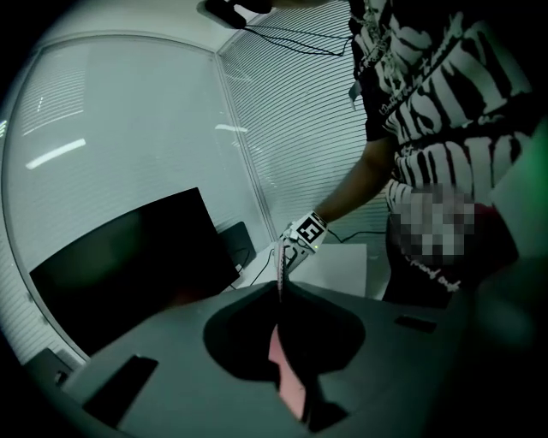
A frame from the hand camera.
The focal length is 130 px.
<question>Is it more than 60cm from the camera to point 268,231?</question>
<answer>yes</answer>
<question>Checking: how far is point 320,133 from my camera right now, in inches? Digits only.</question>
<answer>21.6</answer>
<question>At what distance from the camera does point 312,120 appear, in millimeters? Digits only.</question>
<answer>540</answer>
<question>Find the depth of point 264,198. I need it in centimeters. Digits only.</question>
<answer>87.4</answer>
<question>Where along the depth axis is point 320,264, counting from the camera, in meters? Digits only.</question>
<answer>0.552</answer>
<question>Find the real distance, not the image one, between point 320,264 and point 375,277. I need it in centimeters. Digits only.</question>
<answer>43.0</answer>
